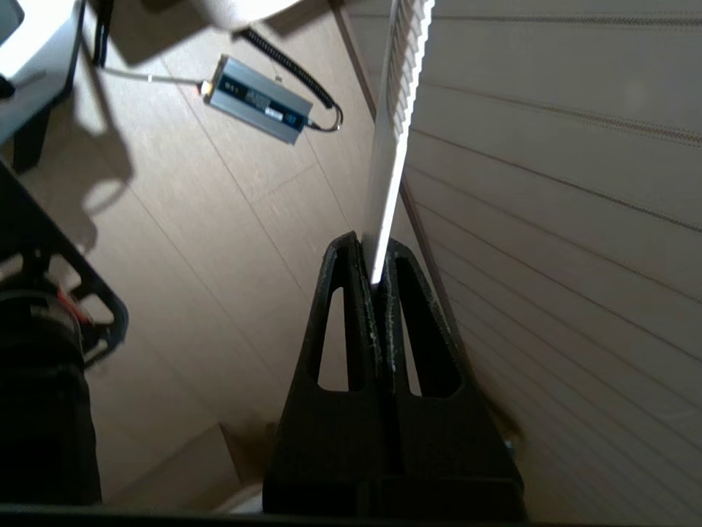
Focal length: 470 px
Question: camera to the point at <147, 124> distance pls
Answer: about 97.3 cm

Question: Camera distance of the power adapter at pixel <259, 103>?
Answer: about 101.7 cm

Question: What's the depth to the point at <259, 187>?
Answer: about 113.0 cm

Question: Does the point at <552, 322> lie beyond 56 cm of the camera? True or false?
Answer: true

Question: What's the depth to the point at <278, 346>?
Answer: about 134.7 cm

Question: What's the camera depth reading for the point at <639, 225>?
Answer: about 65.4 cm

